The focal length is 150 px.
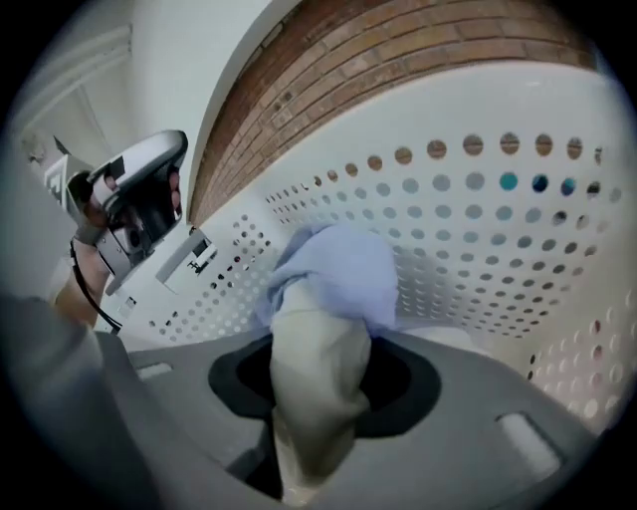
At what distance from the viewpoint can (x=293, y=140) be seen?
569mm

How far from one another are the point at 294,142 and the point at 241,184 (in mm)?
636

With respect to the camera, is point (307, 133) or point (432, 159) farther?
point (307, 133)

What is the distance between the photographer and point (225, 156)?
0.833 meters

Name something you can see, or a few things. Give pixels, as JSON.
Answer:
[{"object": "cream cloth", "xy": [313, 408]}]

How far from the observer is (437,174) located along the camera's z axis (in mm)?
62

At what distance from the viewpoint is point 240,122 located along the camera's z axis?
1.904 ft

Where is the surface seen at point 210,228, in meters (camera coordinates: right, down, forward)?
(-0.138, -0.029, 0.162)

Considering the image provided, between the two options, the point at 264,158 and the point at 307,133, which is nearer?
the point at 307,133

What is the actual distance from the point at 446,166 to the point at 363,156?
0.046m

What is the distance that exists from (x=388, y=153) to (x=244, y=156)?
1.003m

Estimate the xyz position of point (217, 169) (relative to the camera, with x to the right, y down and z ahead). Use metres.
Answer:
(-0.831, -0.656, 0.982)

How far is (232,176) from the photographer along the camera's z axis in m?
0.968

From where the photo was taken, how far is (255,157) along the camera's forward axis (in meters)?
0.737

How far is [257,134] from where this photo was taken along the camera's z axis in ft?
2.007

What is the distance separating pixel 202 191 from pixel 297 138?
1574 millimetres

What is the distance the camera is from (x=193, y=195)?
166.7cm
